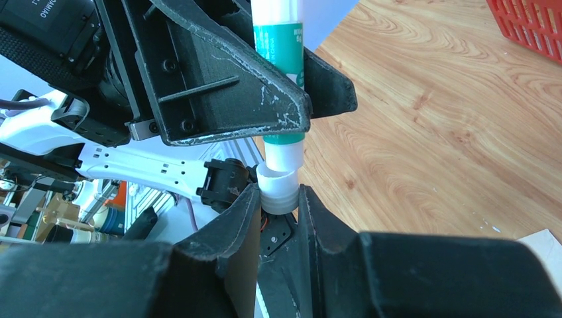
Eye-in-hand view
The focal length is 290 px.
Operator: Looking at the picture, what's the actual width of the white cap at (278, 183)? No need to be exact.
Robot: Around 0.02 meters.
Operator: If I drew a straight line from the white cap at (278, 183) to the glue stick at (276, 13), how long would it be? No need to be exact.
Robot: Around 0.07 meters.
